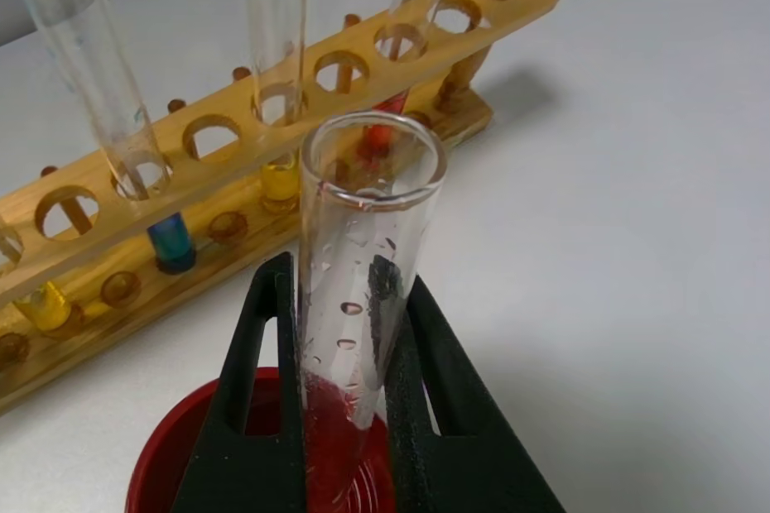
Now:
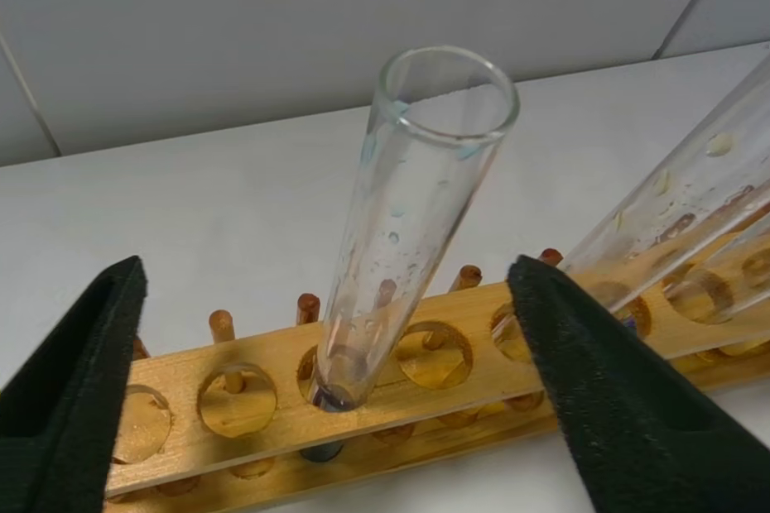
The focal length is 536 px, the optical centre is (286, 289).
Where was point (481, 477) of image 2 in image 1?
[106, 371]
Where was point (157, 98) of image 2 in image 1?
out of view
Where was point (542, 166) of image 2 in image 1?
[152, 70]
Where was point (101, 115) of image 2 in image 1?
out of view
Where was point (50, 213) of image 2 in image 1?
out of view
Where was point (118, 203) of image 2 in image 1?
out of view
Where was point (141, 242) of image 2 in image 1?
out of view
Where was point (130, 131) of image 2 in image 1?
out of view
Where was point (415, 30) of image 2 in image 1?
out of view
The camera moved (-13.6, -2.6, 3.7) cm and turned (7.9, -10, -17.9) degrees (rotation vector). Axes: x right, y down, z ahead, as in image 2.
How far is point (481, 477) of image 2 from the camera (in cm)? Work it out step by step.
In image 1: (106, 371)
Lens distortion: small
Corrected for the turn = (106, 371) rotated by (-7.9, 10, 17.9) degrees = (174, 398)
Parallax in x = 174 - 481 = -307 px
Pixels from centre = 174 - 286 = -112 px
Depth = (focal length * move right - pixels from centre * move ahead) / parallax = (536 * (-13.6) - (-112) * 3.7) / (-307) = (-7289.6 - (-414.4)) / (-307) = -6875.2 / (-307) = 22.4 cm
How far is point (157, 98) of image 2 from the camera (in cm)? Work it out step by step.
In image 1: out of view, so can't triangulate
Depth: about 31.5 cm
